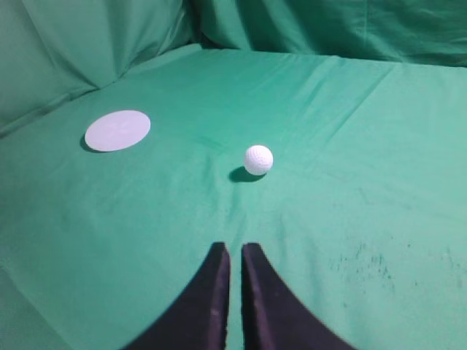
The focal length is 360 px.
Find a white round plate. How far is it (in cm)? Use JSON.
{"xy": [120, 129], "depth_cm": 69.2}
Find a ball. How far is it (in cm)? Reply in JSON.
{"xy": [258, 156], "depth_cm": 47.0}
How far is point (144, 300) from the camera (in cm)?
36.7
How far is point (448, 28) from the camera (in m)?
0.602
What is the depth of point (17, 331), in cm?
36.7
